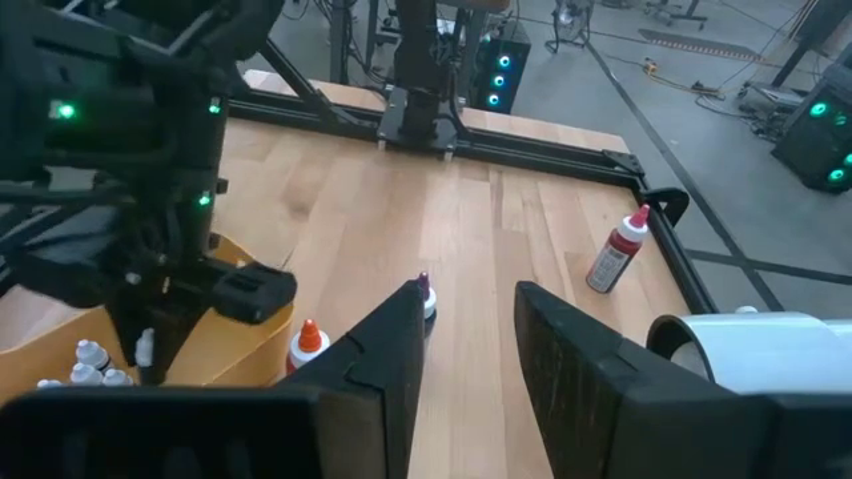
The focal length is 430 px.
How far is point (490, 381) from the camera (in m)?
0.404
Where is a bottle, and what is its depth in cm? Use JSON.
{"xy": [629, 234], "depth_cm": 47.3}
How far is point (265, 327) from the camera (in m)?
0.388
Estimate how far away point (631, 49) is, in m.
4.156
